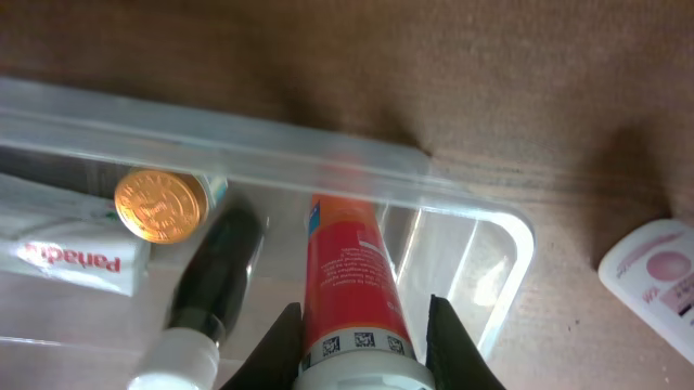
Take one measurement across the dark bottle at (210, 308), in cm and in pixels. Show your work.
Physical span ≈ 3.1 cm
Edges: (174, 291), (235, 320)
Span in pixels = √((235 − 174)² + (320 − 291)²) = 68 px
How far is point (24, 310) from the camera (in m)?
0.256
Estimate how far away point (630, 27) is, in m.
0.192
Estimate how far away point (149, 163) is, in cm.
11.0
